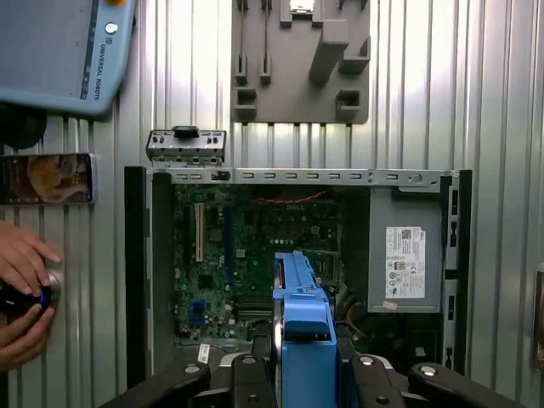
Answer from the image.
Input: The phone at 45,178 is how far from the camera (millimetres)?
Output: About 511 mm
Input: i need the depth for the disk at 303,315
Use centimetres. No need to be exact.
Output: About 14 cm
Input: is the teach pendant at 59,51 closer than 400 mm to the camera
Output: No
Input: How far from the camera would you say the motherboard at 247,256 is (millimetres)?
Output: About 507 mm
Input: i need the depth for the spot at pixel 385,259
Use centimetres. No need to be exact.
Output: About 36 cm
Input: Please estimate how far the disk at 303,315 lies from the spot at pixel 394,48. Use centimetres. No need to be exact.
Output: About 50 cm
